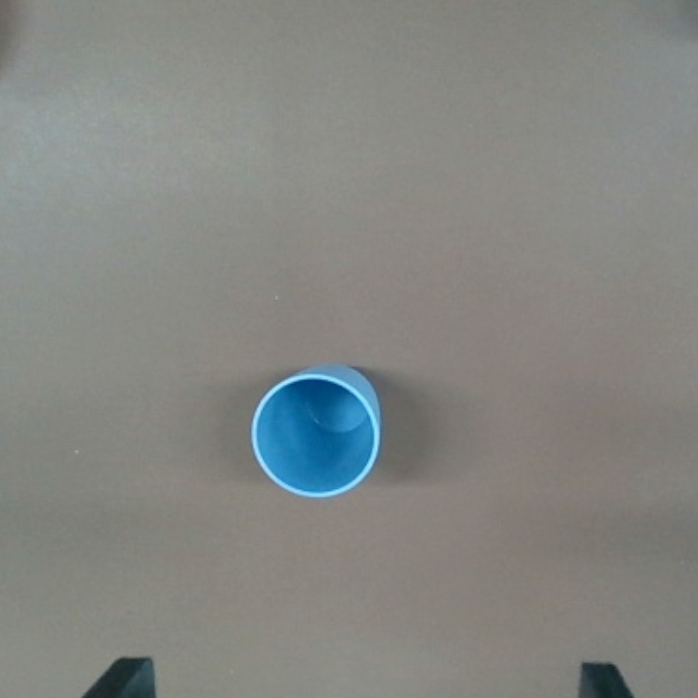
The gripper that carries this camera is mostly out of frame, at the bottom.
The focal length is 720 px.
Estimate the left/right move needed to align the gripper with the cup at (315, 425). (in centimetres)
left by 6.4 centimetres

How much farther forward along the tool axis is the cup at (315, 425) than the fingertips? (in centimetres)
approximately 37.7 centimetres

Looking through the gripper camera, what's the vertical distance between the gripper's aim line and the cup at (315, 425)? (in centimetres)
up by 1.1 centimetres

